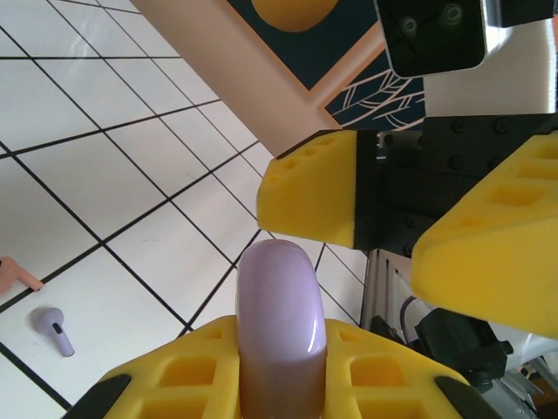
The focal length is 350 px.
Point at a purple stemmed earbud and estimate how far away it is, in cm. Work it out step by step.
Pixel: (47, 323)
Edges: (40, 312), (70, 342)
Apparent size = sqrt((70 - 40)**2 + (342 - 312)**2) = 42 px
Actual size ~ 2.7 cm
Depth = focal length * actual size / apparent size = 350 * 2.7 / 42 = 22.5 cm
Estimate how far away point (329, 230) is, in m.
0.159
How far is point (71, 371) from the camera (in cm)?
21.6
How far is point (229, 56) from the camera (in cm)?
65.8
